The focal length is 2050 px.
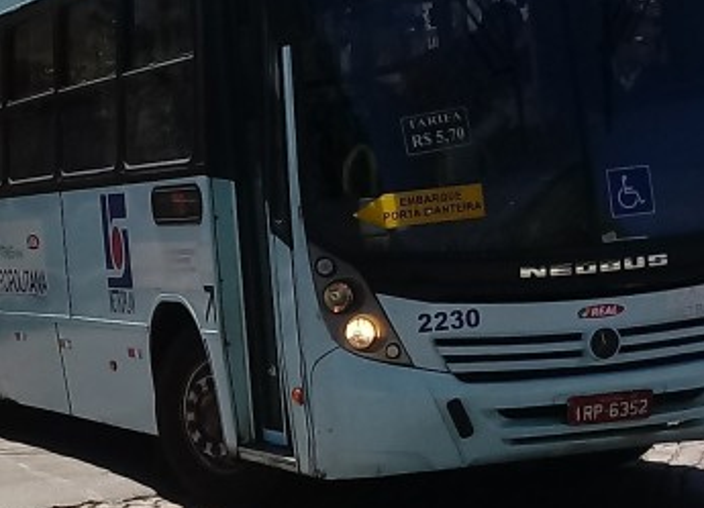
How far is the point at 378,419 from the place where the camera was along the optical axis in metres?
8.42

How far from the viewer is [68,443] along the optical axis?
47.4 feet

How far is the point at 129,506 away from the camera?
36.5ft

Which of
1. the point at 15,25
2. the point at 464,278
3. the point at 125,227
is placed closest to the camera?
the point at 464,278

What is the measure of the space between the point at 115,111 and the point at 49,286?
6.42 ft

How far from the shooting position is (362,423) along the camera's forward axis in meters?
8.45

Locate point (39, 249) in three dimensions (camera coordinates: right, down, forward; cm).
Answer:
(-194, -3, 1274)

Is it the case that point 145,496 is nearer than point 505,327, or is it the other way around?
point 505,327

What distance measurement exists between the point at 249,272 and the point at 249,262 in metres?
0.05

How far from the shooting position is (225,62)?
31.1 feet

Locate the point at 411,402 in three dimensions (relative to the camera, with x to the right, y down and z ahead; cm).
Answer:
(24, 61, 839)

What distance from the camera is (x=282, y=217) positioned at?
8750mm

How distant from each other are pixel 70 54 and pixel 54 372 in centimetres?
220

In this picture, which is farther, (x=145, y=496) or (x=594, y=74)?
(x=145, y=496)

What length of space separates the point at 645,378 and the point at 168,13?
10.6 ft

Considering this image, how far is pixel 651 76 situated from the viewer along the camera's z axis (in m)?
8.67

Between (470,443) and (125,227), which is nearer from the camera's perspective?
(470,443)

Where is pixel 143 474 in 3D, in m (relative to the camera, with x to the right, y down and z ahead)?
(-1.26, 1.34, 12.53)

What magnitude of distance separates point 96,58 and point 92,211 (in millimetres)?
865

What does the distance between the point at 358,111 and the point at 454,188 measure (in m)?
0.52

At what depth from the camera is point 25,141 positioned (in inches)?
506

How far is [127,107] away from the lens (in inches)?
427

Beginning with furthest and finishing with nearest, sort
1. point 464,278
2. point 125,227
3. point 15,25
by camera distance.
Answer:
1. point 15,25
2. point 125,227
3. point 464,278
